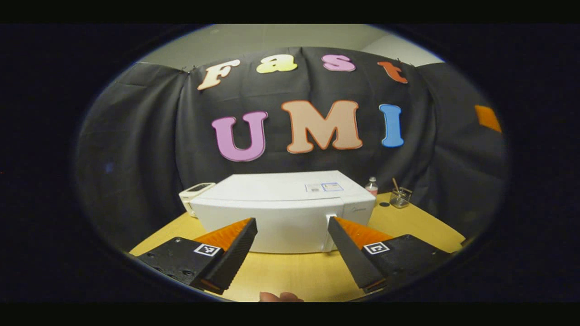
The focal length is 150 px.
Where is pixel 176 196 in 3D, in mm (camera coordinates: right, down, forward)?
(-705, 227, 673)

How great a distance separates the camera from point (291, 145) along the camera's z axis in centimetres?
59.4

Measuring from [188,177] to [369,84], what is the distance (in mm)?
1065

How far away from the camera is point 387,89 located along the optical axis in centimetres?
47.9

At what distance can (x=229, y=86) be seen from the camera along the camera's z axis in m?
0.533

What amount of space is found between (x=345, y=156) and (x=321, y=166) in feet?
0.385

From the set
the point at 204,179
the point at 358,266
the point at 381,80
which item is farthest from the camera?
the point at 204,179

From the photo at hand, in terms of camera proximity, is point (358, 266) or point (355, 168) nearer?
point (358, 266)

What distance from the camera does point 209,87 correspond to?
533mm

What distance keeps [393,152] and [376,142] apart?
0.103 meters

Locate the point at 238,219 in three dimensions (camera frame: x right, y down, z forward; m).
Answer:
(-0.093, 0.116, 0.233)

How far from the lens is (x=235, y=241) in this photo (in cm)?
8.2

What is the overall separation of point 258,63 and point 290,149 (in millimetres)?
481

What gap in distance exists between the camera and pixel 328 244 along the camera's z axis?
250mm

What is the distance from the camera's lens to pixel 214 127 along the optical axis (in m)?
0.594

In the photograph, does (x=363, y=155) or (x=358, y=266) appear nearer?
(x=358, y=266)

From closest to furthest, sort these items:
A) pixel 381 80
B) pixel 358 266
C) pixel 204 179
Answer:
pixel 358 266
pixel 381 80
pixel 204 179

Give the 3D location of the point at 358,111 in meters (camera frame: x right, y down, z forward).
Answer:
(0.296, -0.254, 0.542)

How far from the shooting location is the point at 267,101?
1.819ft

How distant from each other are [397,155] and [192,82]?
42.80 inches

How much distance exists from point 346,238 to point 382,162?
0.608 metres

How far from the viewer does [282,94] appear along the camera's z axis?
547 mm
